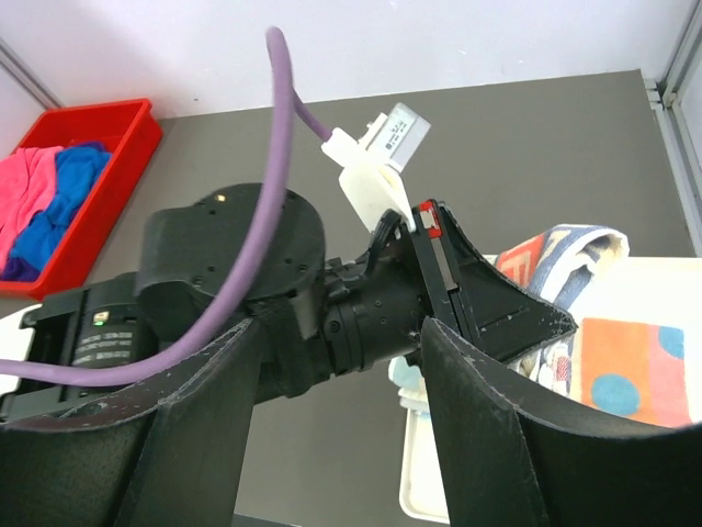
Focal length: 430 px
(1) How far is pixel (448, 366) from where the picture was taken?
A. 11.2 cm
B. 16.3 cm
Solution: A.
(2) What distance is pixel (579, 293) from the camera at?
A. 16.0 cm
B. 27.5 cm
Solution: B.
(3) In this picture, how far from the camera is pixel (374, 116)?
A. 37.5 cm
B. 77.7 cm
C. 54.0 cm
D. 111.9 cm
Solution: B.
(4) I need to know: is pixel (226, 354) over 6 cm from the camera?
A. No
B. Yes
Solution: B.
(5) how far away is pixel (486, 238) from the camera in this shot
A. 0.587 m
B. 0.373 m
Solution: A.
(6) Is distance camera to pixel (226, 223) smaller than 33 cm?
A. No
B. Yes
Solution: B.
